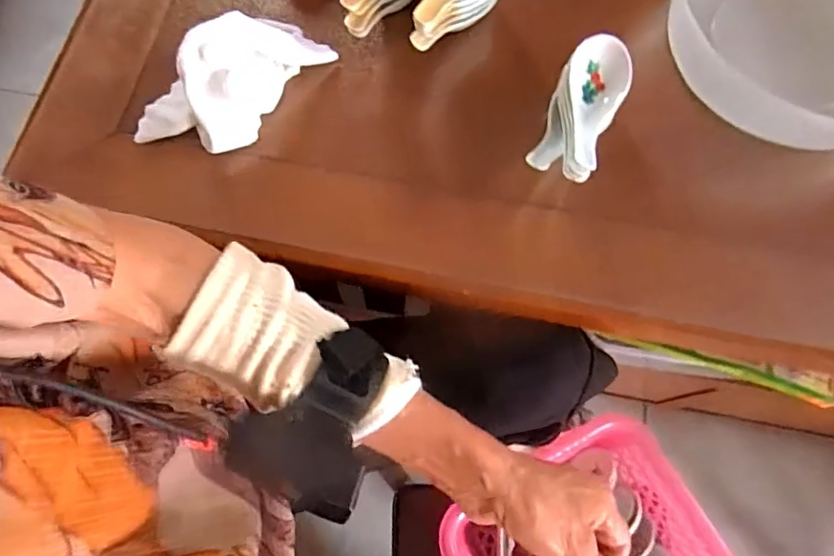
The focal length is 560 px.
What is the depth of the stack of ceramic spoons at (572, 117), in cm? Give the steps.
Edge pixels: (619, 38), (563, 174)
Physical size ~ 11.0 cm
Apparent size = sqrt((619 - 563)**2 + (174 - 38)**2) = 147 px
Depth = focal length * physical size / apparent size = 560 * 11.0 / 147 = 41.9 cm
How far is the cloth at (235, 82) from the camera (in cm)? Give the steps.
Edge pixels: (145, 143), (270, 20)
Physical size ~ 13.5 cm
Apparent size = sqrt((270 - 145)**2 + (143 - 20)**2) = 175 px
Depth = focal length * physical size / apparent size = 560 * 13.5 / 175 = 43.2 cm
